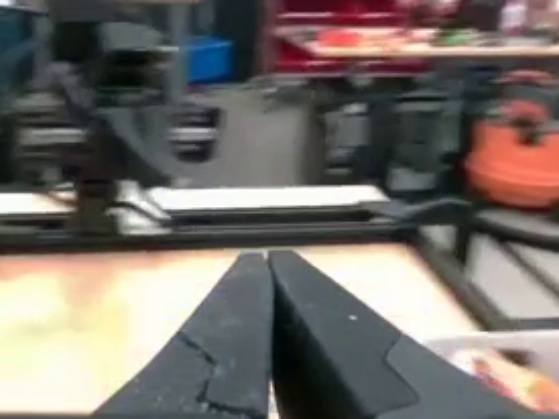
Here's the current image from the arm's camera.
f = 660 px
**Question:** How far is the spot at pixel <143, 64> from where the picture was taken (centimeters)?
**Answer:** 52.1

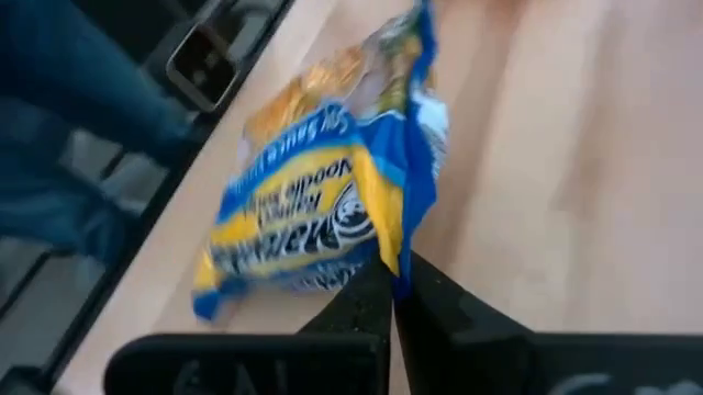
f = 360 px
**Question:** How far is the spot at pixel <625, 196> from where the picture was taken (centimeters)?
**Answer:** 14.1

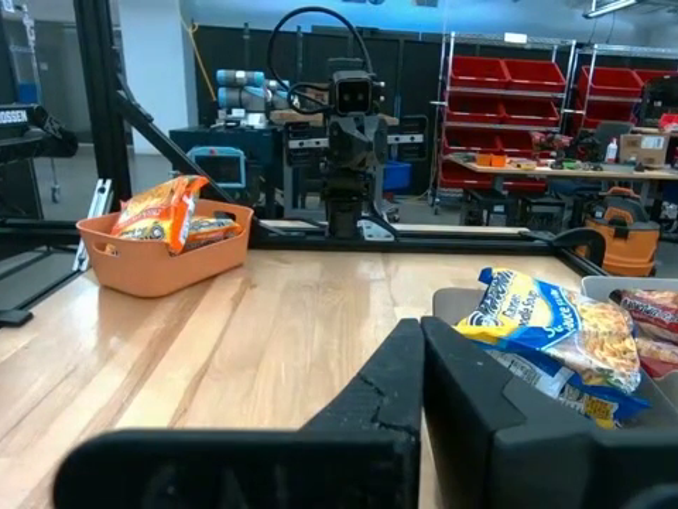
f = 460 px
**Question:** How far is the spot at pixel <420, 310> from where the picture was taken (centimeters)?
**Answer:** 55.5

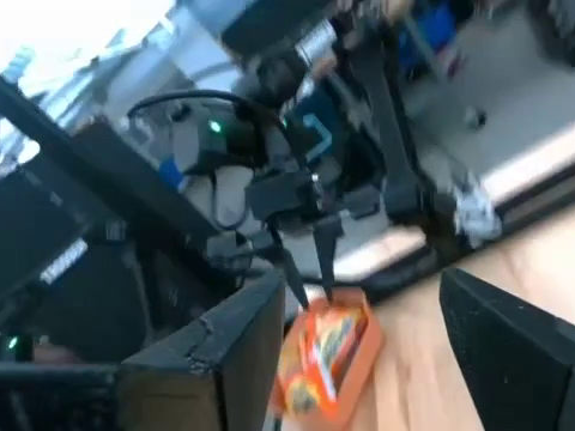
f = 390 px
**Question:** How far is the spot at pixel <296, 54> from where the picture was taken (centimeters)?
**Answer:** 47.4

